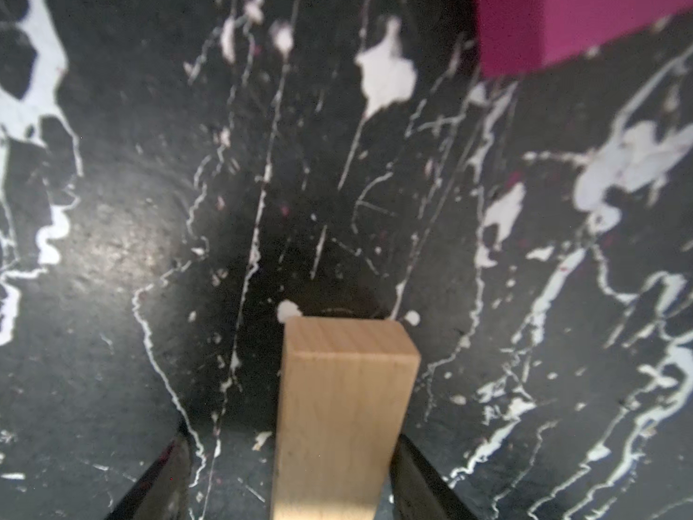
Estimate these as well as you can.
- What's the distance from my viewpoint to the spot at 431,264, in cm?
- Approximately 7.9 centimeters.
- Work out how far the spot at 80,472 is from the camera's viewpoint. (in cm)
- 8.1 centimeters, roughly.
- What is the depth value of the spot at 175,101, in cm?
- It's about 5.4 centimeters away.
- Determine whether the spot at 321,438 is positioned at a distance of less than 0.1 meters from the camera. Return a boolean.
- True
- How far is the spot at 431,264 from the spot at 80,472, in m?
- 0.115 meters
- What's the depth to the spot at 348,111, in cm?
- Roughly 6.2 centimeters from the viewpoint.
